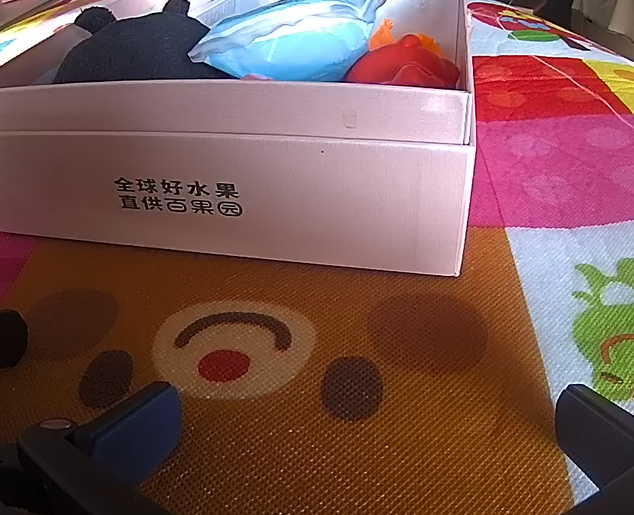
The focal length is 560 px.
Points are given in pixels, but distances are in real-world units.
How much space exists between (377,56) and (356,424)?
6.31 inches

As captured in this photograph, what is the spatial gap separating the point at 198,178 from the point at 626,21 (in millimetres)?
1477

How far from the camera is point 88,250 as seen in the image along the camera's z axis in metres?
0.219

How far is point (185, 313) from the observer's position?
0.615ft

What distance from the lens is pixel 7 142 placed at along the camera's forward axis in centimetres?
19.8

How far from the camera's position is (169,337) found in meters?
0.180

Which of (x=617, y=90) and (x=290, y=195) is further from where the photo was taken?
(x=617, y=90)

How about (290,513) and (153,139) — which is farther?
(153,139)

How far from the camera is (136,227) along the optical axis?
209 millimetres

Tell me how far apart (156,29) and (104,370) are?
0.155 m

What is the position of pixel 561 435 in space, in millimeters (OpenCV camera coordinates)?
(56, 42, 119)

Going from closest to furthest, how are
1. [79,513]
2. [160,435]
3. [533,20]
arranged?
[79,513]
[160,435]
[533,20]

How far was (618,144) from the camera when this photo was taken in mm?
258

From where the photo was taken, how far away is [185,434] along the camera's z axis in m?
0.150

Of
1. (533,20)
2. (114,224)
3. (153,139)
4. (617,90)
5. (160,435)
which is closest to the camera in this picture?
(160,435)

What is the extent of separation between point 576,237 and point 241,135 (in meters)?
0.132

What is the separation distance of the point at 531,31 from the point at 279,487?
1.309 feet

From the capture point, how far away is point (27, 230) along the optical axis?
22.5 centimetres

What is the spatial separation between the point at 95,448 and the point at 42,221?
15.8 cm

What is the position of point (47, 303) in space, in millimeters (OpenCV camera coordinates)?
(-100, 17, 195)

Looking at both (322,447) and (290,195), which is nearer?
(322,447)

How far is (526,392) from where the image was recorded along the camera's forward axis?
153mm

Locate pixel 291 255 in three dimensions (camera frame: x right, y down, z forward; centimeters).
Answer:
(-0.9, -0.1, 20.1)
